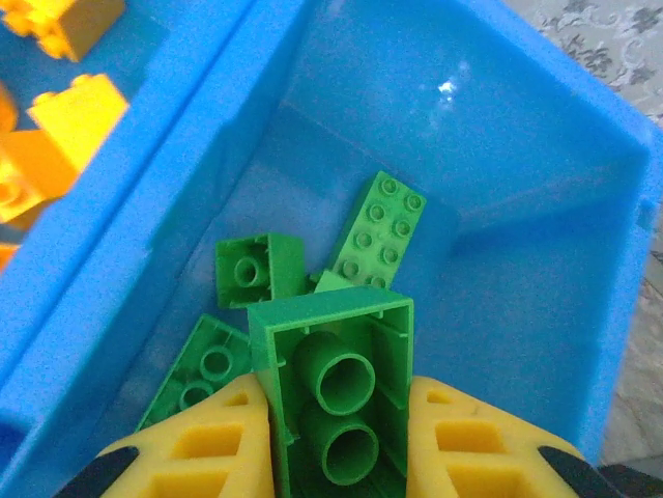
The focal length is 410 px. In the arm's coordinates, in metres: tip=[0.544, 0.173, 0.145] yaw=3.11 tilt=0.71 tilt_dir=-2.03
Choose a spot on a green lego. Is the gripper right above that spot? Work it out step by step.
Green lego: pixel (333, 399)
Going straight down, the gripper lands at: (337, 402)
Gap right in the picture ≈ -0.004 m
Gap up in the picture ≈ 0.003 m
Picture right, in the arm's axes = (cos(yaw), sin(yaw)) = (cos(3.11), sin(3.11)) = (-1.000, 0.032)
Picture up, in the arm's axes = (-sin(yaw), cos(yaw)) = (-0.032, -1.000)
Move = gap right × picture right + gap up × picture up = -0.004 × (-1.000, 0.032) + 0.003 × (-0.032, -1.000) = (0.004, -0.003) m
Goal = tip + move = (0.544, 0.173) + (0.004, -0.003) = (0.548, 0.170) m
Distance to move = √(0.004² + (-0.003)²) = 0.005 m
Lined up (within 0.02 m)? 0.005 < 0.02, so yes
